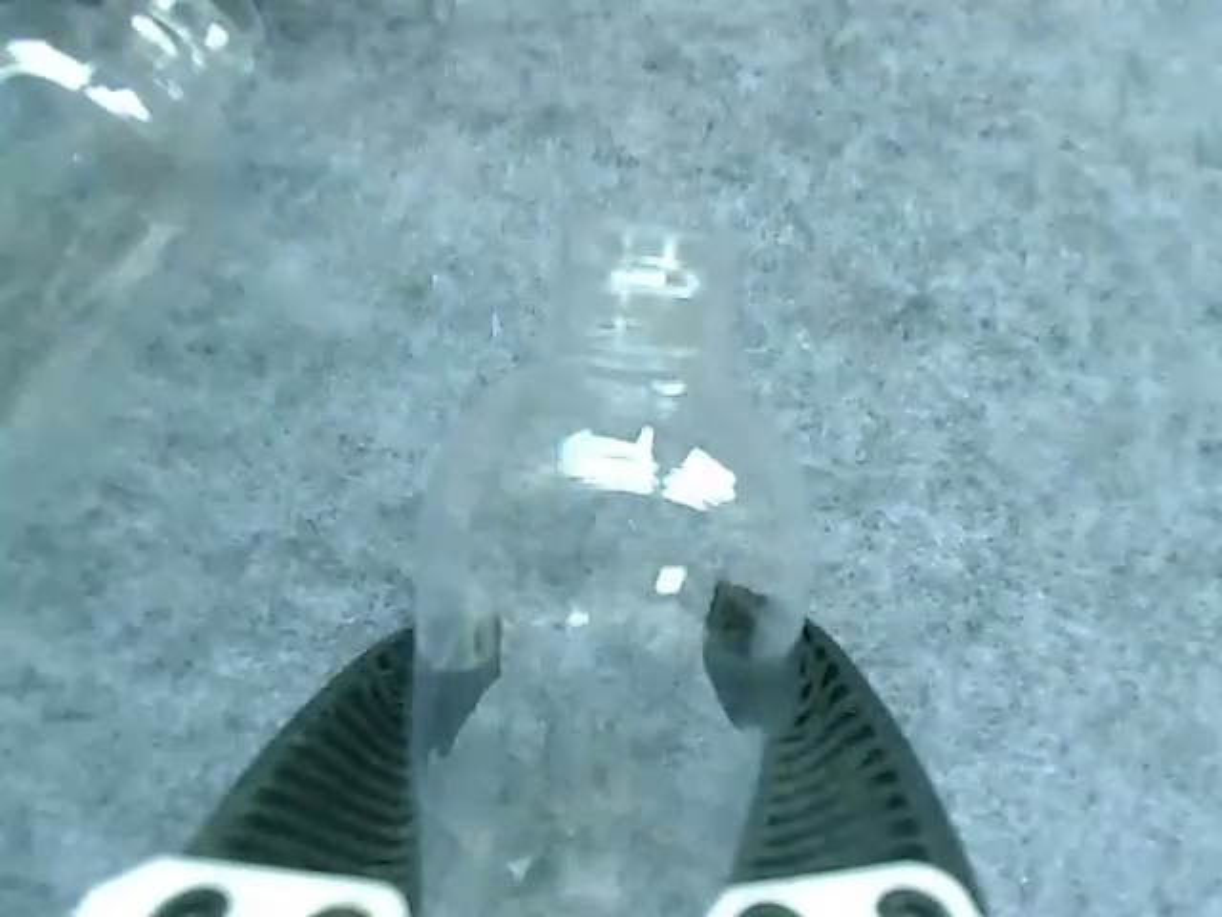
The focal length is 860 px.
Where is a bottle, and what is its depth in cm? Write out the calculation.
Location: (613, 568)
Opposite edges: (417, 570), (806, 570)
Size in the image = 806 - 417 = 389 px
Actual size ~ 6.4 cm
Distance from the camera = focal length * actual size / size in the image = 860 * 6.4 / 389 = 14.1 cm
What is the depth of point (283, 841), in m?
0.081
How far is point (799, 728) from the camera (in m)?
0.100
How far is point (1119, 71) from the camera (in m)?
0.169
